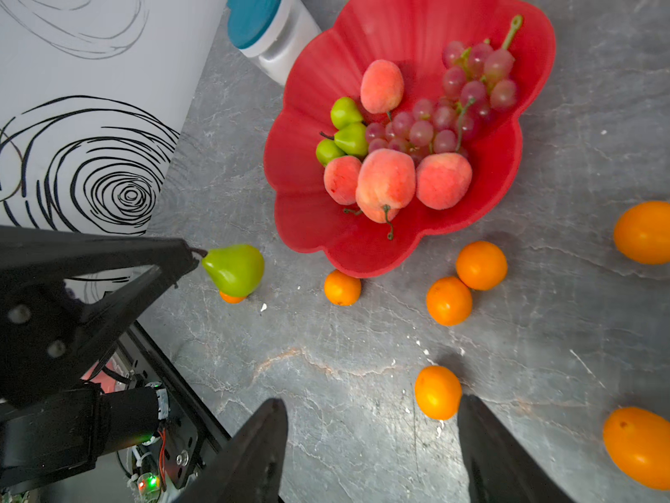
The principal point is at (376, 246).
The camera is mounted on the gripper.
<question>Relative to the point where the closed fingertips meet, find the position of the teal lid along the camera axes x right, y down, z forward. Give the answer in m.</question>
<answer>-0.136, -0.280, 0.210</answer>
